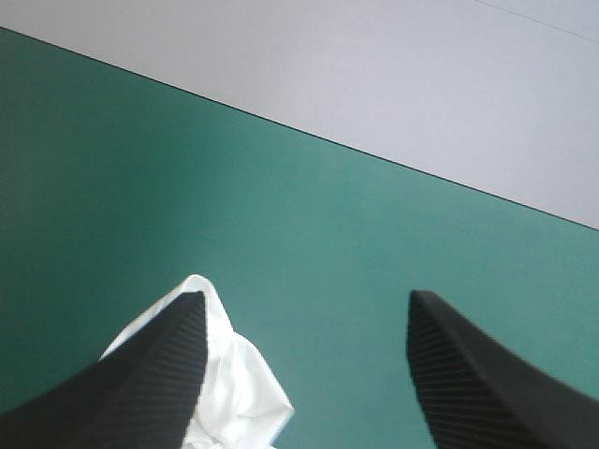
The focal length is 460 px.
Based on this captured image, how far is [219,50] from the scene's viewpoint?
515 mm

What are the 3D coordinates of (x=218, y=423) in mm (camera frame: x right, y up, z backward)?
(-57, -158, -335)

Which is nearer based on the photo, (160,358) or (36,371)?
(160,358)

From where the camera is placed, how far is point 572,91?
0.595m

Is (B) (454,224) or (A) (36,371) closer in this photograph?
(A) (36,371)

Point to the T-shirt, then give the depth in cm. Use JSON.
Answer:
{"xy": [240, 398], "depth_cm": 34.7}

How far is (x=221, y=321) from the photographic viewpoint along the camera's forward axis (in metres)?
0.363

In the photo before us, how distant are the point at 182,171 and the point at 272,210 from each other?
9.3 cm

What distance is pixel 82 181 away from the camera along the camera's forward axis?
409mm

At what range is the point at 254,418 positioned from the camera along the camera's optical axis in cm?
34.1

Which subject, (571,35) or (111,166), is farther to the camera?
(571,35)

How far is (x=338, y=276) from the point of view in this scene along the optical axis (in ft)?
1.346

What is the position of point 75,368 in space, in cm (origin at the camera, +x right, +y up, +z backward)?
(-16.2, -12.0, -33.8)

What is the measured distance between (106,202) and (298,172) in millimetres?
177

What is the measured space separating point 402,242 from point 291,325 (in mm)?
135

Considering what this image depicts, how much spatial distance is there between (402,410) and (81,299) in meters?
0.266

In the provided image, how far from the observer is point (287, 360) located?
369 mm

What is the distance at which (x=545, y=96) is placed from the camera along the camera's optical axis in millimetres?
581
